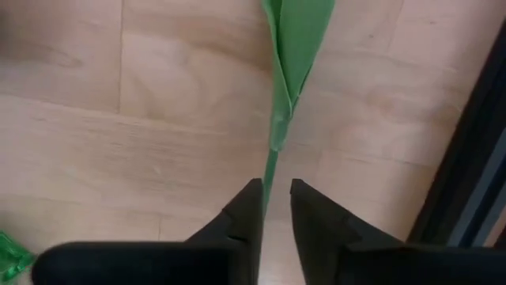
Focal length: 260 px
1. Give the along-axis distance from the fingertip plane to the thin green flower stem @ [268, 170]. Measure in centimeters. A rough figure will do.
Roughly 1 centimeter.
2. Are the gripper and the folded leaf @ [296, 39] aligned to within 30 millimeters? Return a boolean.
false
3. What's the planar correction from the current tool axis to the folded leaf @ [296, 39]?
Move 5 millimeters to the right and 59 millimeters up.
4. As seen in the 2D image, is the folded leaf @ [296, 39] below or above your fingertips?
The folded leaf @ [296, 39] appears above the fingertips in the 2D image.
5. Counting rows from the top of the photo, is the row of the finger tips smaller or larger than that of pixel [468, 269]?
The row number is smaller for the finger tips.
